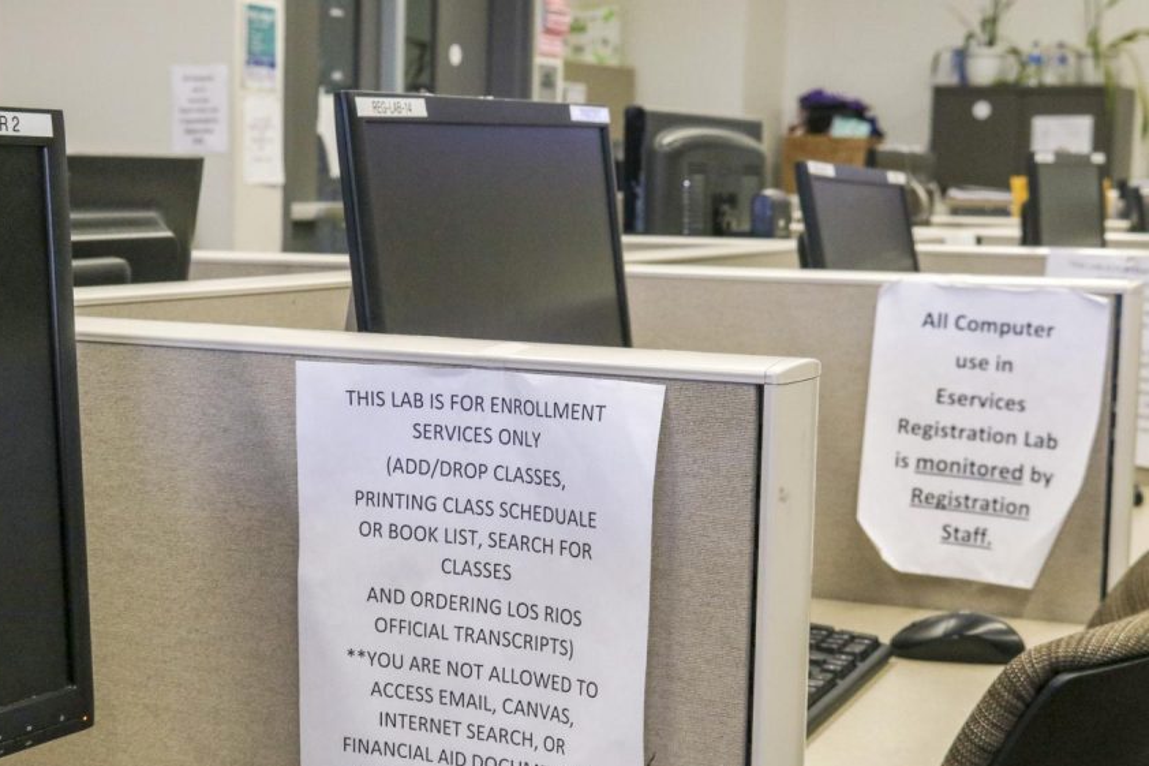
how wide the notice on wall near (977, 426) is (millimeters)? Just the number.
221
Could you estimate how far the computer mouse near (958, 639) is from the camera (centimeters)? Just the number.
226.2
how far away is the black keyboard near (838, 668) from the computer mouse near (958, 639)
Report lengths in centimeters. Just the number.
16.3
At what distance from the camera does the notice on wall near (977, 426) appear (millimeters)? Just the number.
2357
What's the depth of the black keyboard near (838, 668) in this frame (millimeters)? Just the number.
2164
